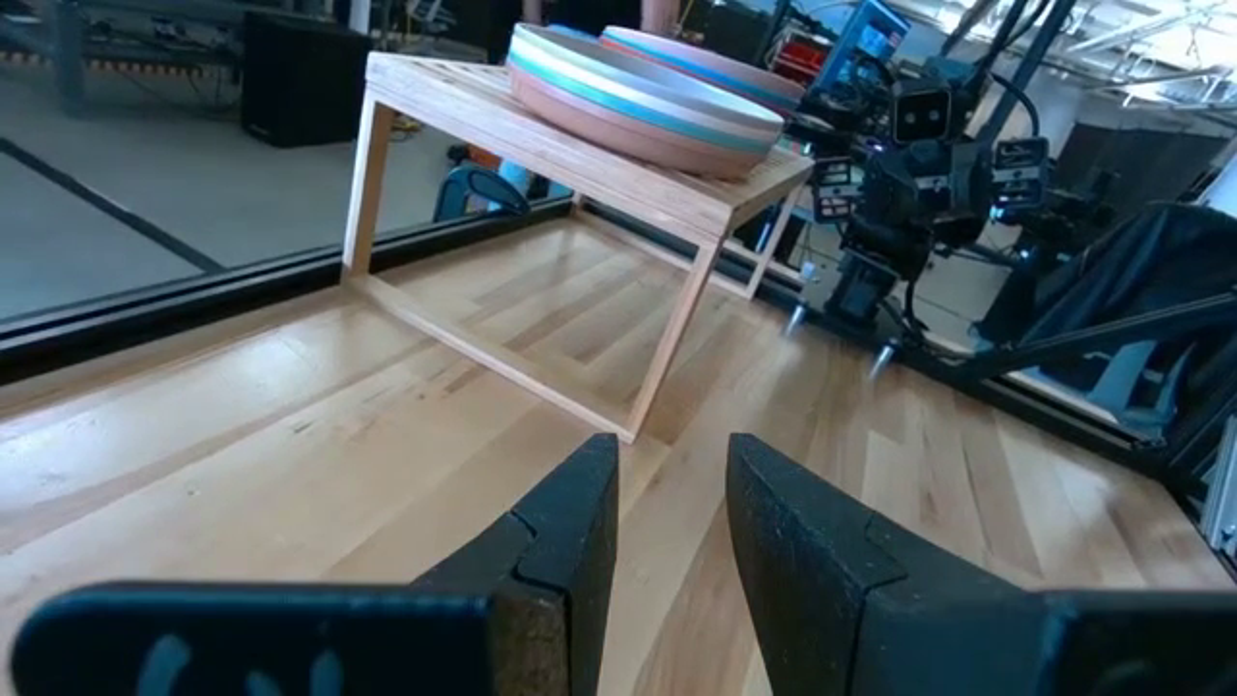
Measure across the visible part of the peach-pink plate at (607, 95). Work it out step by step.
Actual size ≈ 16.6 cm
Edges: (508, 61), (766, 155)
Size in pixels = √((766 - 508)² + (155 - 61)²) = 275 px
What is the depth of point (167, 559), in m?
0.248
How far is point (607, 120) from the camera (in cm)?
34.1
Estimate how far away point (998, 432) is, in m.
0.638
